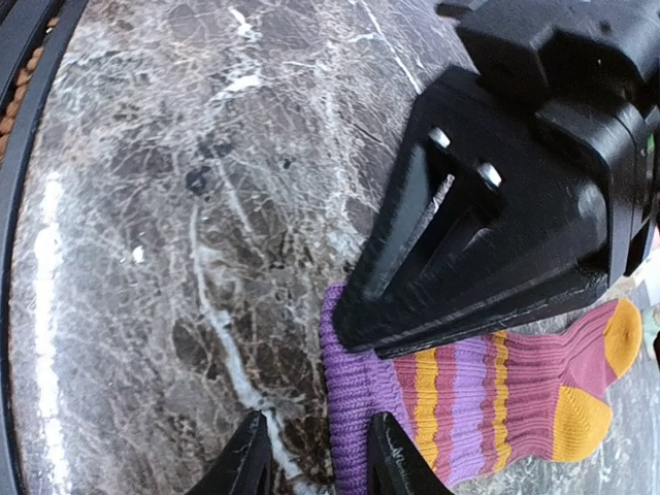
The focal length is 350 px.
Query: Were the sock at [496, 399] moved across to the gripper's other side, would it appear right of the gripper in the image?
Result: No.
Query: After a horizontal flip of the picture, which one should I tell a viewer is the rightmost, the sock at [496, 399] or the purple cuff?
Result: The purple cuff.
